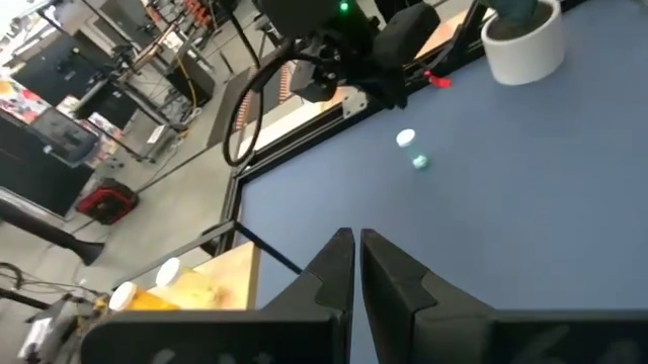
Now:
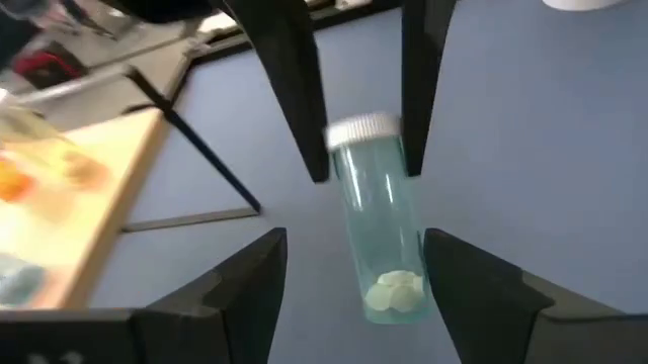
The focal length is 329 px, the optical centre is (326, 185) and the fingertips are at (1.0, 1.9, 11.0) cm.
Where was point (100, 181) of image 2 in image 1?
[231, 300]
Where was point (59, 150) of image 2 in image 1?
[205, 284]
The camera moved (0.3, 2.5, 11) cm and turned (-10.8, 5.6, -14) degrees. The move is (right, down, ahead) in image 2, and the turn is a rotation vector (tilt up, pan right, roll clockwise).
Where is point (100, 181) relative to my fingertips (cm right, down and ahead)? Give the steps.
In image 1: (231, 300)
Lens distortion: small
Corrected for the turn = (231, 300) rotated by (10.8, -5.6, 14) degrees = (182, 208)
Shift in x = 182 - 100 = 82 px
Pixels from centre = 182 - 326 = -144 px
Depth = (focal length · move right - pixels from centre · move ahead) / shift = (329 · 0.3 - (-144) · 11) / 82 = (98.7 - (-1584)) / 82 = 1682.7 / 82 = 20.5 cm
Right of the camera ≈ -14.3 cm
Down from the camera ≈ -0.2 cm
From the fingertips = (right, down, depth) - fingertips = (-14.3, -0.2, 20.5) - (1.0, 1.9, 11.0) = (-15.3, -2.1, 9.5) cm
Between the fingers? no
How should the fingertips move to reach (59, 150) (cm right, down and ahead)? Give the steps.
In image 1: (205, 284)
Lens distortion: small
Corrected for the turn = (205, 284) rotated by (10.8, -5.6, 14) degrees = (158, 187)
Shift in x = 158 - 59 = 99 px
Pixels from centre = 158 - 326 = -168 px
Depth = (focal length · move right - pixels from centre · move ahead) / shift = (329 · 0.3 - (-168) · 11) / 99 = (98.7 - (-1848)) / 99 = 1946.7 / 99 = 19.7 cm
Right of the camera ≈ -16.3 cm
Down from the camera ≈ -2.1 cm
From the fingertips = (right, down, depth) - fingertips = (-16.3, -2.1, 19.7) - (1.0, 1.9, 11.0) = (-17.3, -4.0, 8.7) cm
Between the fingers? no
